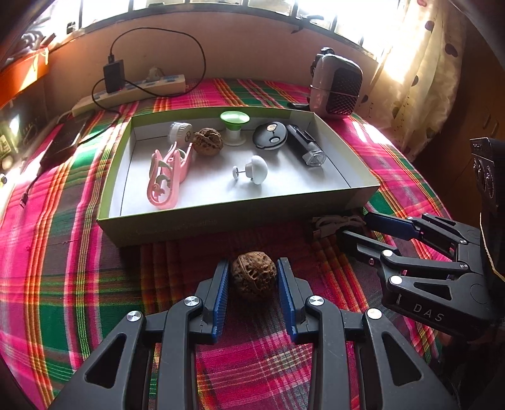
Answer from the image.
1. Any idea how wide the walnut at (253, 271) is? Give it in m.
0.026 metres.
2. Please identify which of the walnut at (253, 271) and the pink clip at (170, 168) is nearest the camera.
The walnut.
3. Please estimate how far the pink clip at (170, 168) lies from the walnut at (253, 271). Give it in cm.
9.8 centimetres.
